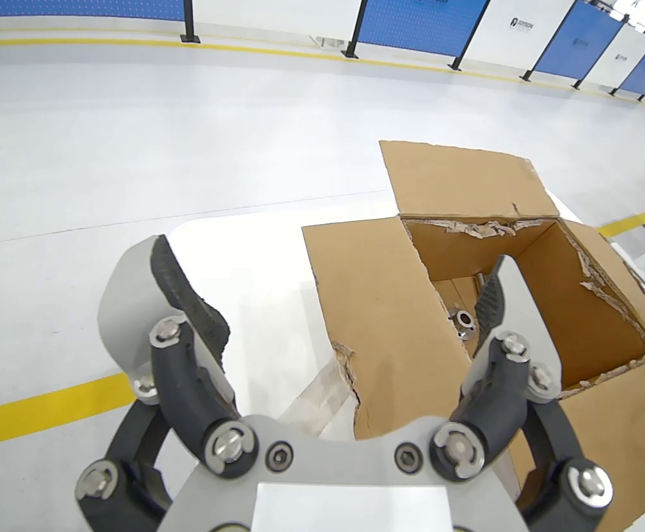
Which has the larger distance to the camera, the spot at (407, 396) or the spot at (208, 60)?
The spot at (208, 60)
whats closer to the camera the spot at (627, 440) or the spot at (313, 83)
The spot at (627, 440)
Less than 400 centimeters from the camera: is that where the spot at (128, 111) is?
Yes
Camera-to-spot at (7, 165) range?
Approximately 128 centimeters
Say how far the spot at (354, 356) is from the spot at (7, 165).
Approximately 179 centimeters
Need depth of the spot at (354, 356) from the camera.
Approximately 26 centimeters
